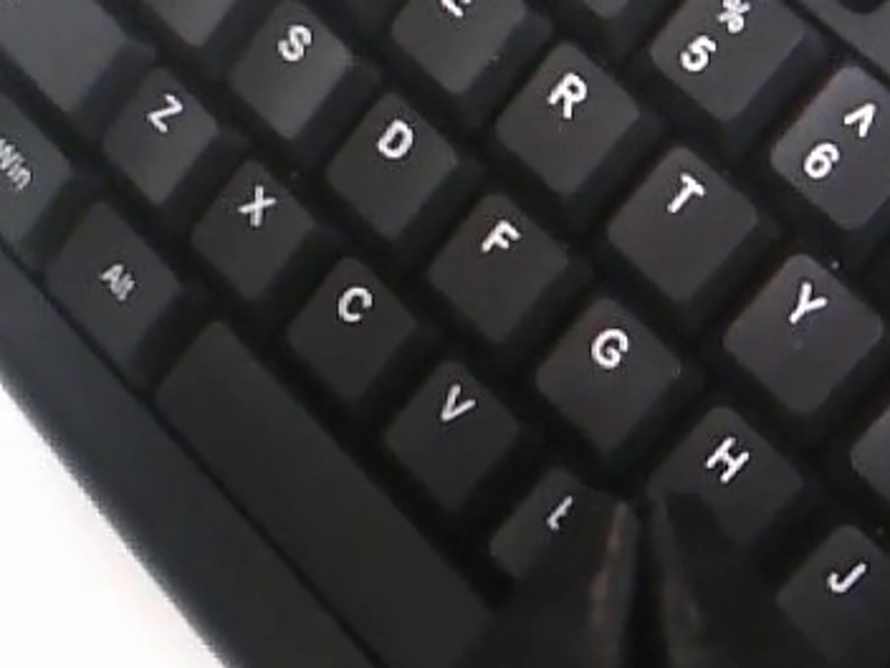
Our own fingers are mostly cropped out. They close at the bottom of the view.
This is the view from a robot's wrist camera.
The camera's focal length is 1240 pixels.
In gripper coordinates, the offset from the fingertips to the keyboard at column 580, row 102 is 0.7 cm left, 4.4 cm up and 4.8 cm forward.
